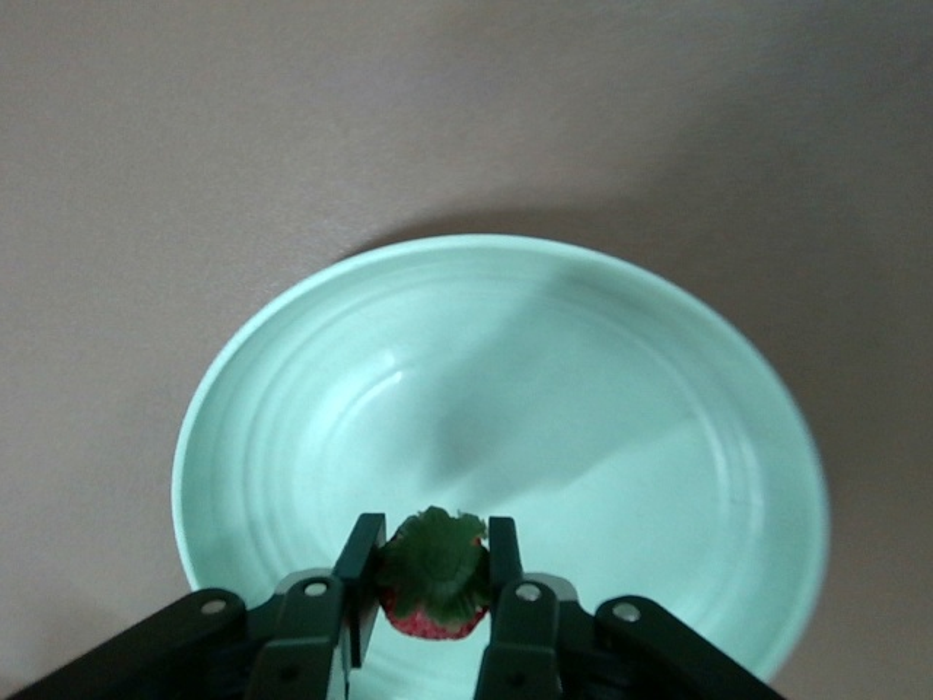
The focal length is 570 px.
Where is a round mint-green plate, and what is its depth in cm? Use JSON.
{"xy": [532, 379], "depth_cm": 17.6}
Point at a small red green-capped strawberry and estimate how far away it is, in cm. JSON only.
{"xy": [432, 576], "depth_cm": 12.9}
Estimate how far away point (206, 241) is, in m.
0.17
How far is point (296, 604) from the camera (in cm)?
11.2
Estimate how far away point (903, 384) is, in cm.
17.1
